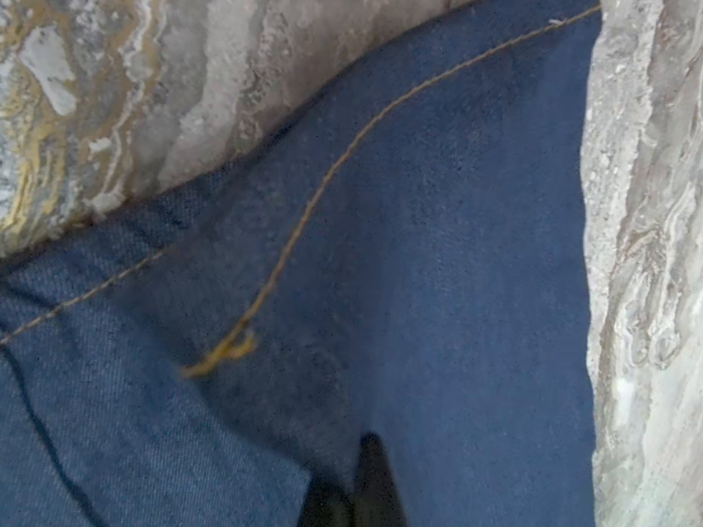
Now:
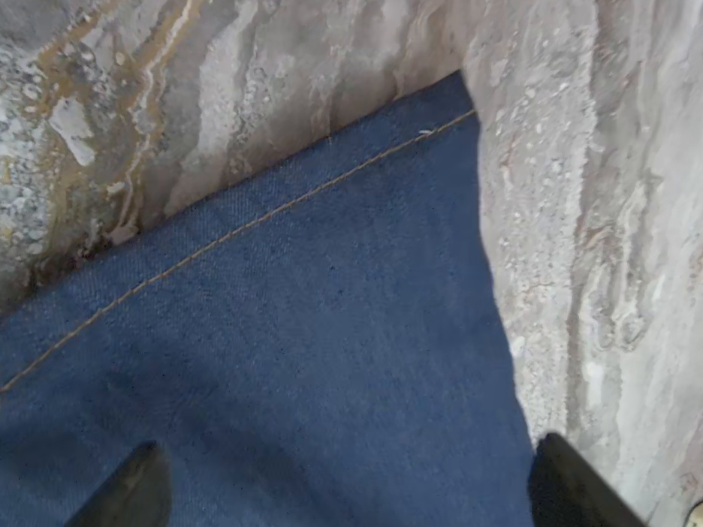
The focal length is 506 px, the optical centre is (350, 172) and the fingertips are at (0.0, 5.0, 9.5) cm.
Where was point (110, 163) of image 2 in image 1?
[94, 114]
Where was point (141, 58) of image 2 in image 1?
out of view
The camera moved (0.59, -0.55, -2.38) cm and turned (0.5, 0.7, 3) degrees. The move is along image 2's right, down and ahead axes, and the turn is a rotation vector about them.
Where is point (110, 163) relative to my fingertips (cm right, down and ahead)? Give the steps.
Same point in image 1: (94, 114)
Lens distortion: small, but non-square pixels can throw off triangulation
Estimated depth ≈ 13.2 cm
Right of the camera = (x − centre x) × depth ÷ focal length = (110 − 350) × 13.2 ÷ 506 = -6.3 cm
Down from the camera = (y − centre y) × depth ÷ focal length = (163 − 172) × 13.2 ÷ 506 = -0.2 cm
From the fingertips = (right, down, depth) − fingertips = (-6.3, -0.2, 13.2) − (0.0, 5.0, 9.5) = (-6.3, -5.2, 3.7) cm
Would the fingertips close on that exact spot? no
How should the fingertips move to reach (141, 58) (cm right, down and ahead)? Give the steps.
Same point in image 1: out of view, so can't triangulate
Estimated depth ≈ 13.0 cm
Right of the camera = (x − centre x) × depth ÷ focal length = (141 − 350) × 13.0 ÷ 506 = -5.4 cm
Down from the camera = (y − centre y) × depth ÷ focal length = (58 − 172) × 13.0 ÷ 506 = -2.9 cm
From the fingertips = (right, down, depth) − fingertips = (-5.4, -2.9, 13.0) − (0.0, 5.0, 9.5) = (-5.4, -7.9, 3.5) cm
Would the fingertips close on that exact spot? no
